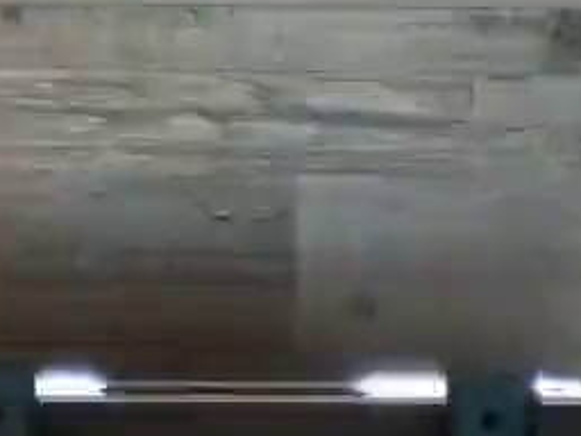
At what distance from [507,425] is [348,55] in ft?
1.36

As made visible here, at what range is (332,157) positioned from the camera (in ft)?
3.32

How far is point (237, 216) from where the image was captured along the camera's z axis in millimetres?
1008

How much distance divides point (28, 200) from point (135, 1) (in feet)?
0.55

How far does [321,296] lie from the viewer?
1013mm

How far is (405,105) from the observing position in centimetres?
101.4

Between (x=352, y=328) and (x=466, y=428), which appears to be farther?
(x=352, y=328)

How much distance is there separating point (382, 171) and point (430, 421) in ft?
1.17

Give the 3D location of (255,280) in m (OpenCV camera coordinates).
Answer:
(-0.026, 0.046, 1.010)

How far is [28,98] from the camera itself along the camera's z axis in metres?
1.00

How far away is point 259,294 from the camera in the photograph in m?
1.01

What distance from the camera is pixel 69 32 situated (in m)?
1.00

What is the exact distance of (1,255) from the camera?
1.00 m

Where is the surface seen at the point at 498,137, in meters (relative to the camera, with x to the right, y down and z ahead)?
(0.150, -0.059, 1.019)

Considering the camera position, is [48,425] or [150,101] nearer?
[48,425]

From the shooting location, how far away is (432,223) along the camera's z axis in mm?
1017

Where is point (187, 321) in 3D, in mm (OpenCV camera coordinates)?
(-76, 76, 1008)

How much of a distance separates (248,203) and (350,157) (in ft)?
0.27

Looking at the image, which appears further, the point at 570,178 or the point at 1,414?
the point at 570,178

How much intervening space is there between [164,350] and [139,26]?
24.1cm

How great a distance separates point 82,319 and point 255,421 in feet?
1.16
